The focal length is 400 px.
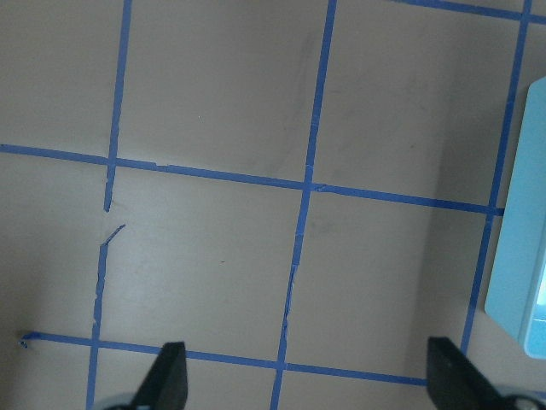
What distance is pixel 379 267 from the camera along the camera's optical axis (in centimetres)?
51.5

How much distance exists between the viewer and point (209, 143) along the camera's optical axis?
495 millimetres

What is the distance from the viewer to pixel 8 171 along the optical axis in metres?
0.497

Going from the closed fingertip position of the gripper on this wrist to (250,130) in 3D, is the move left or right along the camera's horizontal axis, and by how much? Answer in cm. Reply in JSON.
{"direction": "left", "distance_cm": 4.2}

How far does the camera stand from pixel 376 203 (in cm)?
50.6

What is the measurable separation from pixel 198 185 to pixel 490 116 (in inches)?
14.79

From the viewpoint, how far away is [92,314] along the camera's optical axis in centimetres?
51.9

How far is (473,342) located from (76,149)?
22.56 inches

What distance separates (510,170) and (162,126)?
1.450 feet

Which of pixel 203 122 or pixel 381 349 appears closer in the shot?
pixel 203 122

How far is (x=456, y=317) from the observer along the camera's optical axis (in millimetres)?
524

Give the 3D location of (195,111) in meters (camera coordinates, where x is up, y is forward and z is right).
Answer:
(0.116, 0.491, -0.098)

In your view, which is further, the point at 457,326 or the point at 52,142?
the point at 457,326

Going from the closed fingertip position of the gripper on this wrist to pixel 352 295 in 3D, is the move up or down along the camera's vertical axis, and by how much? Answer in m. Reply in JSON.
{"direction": "down", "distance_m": 0.061}

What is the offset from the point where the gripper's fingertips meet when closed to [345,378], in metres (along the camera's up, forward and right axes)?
(-0.175, 0.372, 0.083)

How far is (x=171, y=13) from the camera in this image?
1.566 ft

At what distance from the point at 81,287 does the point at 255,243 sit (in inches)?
9.20

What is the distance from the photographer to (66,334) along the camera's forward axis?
52.2 centimetres

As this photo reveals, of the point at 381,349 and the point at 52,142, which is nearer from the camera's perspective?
the point at 52,142

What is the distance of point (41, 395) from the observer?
53.1 centimetres

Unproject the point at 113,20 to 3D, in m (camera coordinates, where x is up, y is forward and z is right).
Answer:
(0.222, 0.478, -0.194)

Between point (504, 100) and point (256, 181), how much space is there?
0.326m

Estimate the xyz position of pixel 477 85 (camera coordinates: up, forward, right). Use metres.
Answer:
(0.148, 0.491, 0.251)

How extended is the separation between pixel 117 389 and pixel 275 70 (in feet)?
1.528

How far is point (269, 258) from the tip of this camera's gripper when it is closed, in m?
0.353
